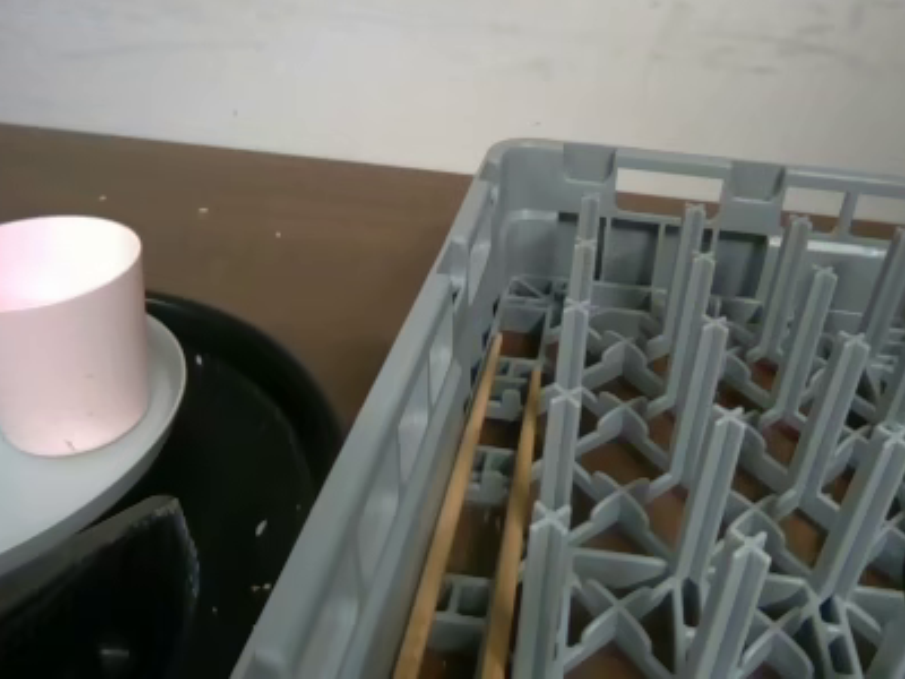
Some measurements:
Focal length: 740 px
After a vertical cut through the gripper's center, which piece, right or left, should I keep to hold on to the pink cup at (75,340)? left
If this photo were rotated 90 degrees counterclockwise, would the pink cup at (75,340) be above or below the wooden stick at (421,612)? below
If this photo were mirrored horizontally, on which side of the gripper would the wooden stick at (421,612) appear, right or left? right
